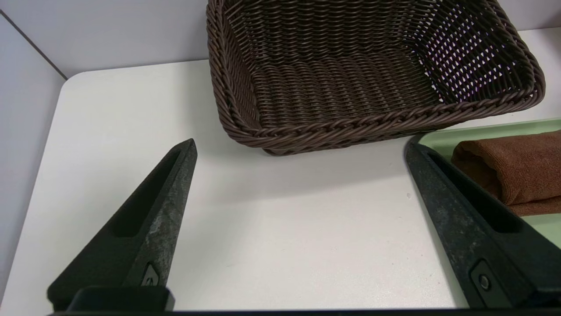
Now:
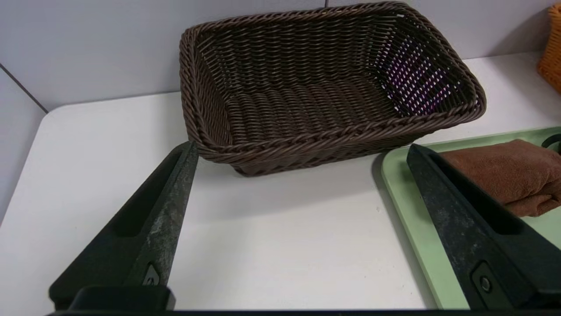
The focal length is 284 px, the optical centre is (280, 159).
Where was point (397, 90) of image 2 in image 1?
[437, 66]
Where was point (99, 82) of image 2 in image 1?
[119, 48]
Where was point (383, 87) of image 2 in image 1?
[420, 62]
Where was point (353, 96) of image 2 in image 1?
[387, 72]
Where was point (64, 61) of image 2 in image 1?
[82, 25]
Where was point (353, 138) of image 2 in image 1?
[396, 125]
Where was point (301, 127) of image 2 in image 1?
[331, 105]
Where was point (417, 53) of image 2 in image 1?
[466, 26]
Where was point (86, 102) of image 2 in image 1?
[105, 68]
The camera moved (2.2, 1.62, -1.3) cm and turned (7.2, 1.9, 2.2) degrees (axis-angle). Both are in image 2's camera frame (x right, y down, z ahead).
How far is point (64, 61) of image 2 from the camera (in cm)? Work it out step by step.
Same point in image 1: (82, 25)
Lens distortion: small
Corrected for the turn = (82, 25) rotated by (-7.2, -1.9, -2.2) degrees = (73, 71)
Shift in y = 71 - 61 = 10 px
Pixels from centre = 71 - 159 = -88 px
Depth = (focal length * move down - pixels from centre * move ahead) / shift = (284 * 1.62 - (-88) * (-1.3)) / 10 = (460.08 - 114.4) / 10 = 345.68 / 10 = 34.6 cm
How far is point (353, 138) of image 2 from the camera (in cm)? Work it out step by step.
Same point in image 1: (396, 125)
Lens distortion: small
Corrected for the turn = (396, 125) rotated by (-7.2, -1.9, -2.2) degrees = (384, 157)
Shift in x = 384 - 353 = 31 px
Pixels from centre = 384 - 280 = 104 px
Depth = (focal length * move right - pixels from centre * move ahead) / shift = (284 * 2.2 - 104 * (-1.3)) / 31 = (624.8 - (-135.2)) / 31 = 760 / 31 = 24.5 cm
